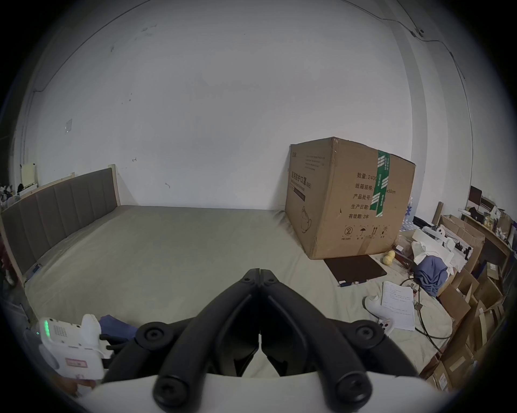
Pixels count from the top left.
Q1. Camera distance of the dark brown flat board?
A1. That's 0.521 meters.

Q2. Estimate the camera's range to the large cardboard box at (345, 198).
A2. About 0.516 meters from the camera.

